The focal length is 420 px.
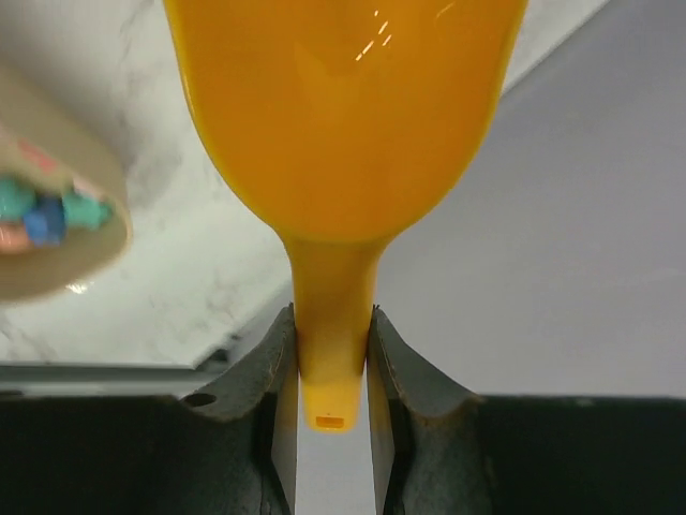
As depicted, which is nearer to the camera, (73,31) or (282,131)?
(282,131)

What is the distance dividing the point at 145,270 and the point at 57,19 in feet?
0.567

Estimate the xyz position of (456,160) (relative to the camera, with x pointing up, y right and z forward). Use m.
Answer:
(0.022, 0.025, 0.092)

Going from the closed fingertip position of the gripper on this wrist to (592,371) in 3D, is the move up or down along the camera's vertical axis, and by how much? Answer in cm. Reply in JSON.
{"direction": "down", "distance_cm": 5.3}

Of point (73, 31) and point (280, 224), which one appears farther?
point (73, 31)

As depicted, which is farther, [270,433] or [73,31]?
[73,31]

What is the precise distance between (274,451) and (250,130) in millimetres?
64

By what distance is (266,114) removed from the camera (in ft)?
0.280

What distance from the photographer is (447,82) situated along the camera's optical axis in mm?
83

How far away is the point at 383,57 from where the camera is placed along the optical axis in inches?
3.13

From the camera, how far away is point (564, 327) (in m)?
0.287

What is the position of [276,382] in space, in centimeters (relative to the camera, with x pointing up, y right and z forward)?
(-2.5, -1.3, 8.3)

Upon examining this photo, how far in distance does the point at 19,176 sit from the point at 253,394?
0.197 m

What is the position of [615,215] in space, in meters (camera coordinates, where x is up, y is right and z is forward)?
(0.029, 0.184, 0.279)

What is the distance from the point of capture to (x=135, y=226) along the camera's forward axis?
26.2 cm

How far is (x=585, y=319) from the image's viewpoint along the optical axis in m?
0.279

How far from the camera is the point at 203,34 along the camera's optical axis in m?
0.078

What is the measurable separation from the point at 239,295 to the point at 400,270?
14.5 centimetres

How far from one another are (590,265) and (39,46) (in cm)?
32.6

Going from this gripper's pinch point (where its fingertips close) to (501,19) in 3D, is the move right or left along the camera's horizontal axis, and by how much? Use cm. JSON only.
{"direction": "right", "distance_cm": 3.1}

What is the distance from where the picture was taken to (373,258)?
10.9 centimetres

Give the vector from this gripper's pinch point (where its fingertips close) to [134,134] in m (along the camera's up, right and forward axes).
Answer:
(0.084, -0.103, 0.062)

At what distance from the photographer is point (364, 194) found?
95 mm

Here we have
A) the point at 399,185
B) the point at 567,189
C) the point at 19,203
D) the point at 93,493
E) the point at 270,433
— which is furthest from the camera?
the point at 567,189

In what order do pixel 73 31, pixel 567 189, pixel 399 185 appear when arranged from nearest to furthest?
pixel 399 185 < pixel 73 31 < pixel 567 189

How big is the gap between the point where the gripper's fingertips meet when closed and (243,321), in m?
0.282

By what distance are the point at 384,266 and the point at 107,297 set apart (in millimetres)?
230
